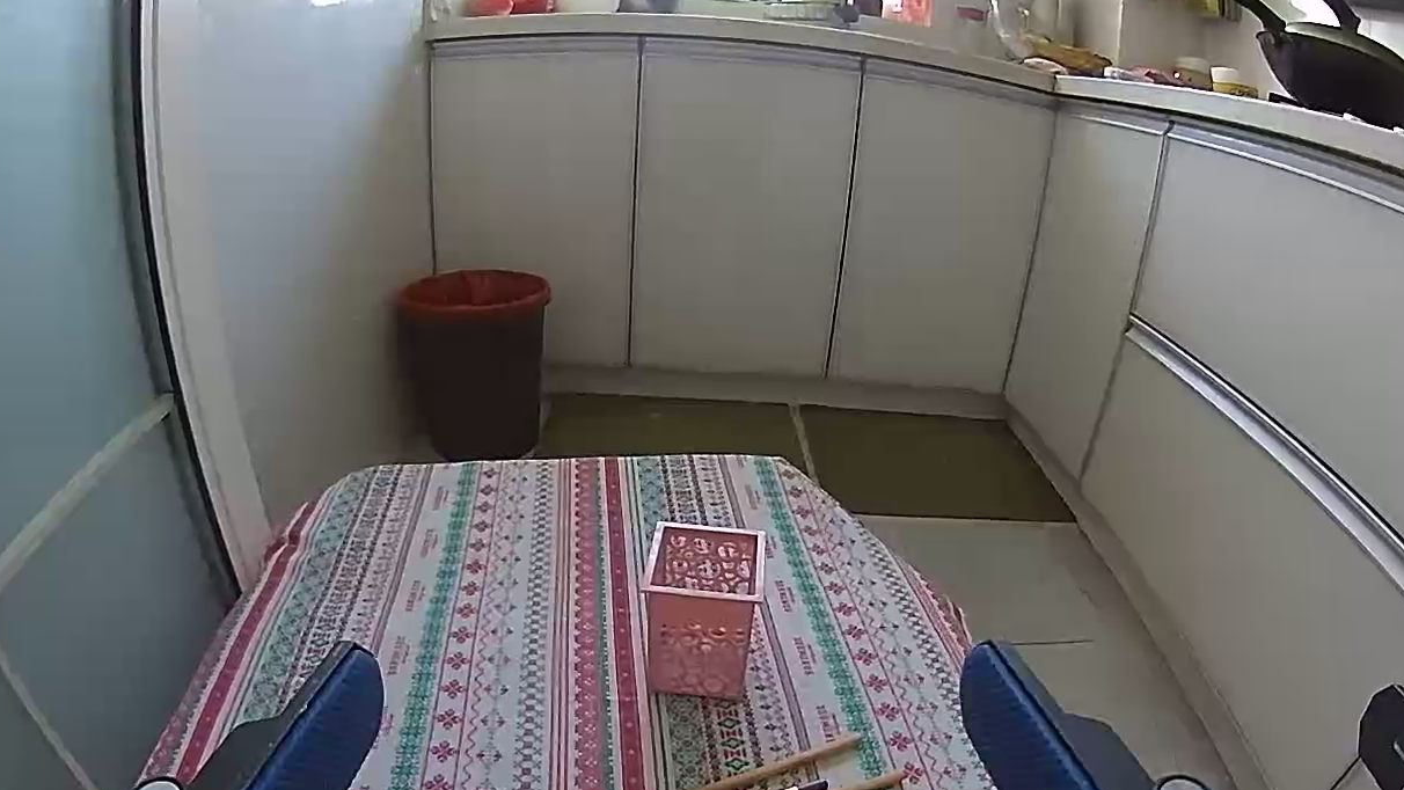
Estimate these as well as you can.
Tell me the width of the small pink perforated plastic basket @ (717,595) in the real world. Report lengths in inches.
2.7 in
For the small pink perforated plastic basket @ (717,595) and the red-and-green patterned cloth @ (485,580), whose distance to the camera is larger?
the red-and-green patterned cloth
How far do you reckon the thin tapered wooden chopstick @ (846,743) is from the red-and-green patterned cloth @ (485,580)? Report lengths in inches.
12.8 in
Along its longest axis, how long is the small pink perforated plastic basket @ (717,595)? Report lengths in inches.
4.7 in
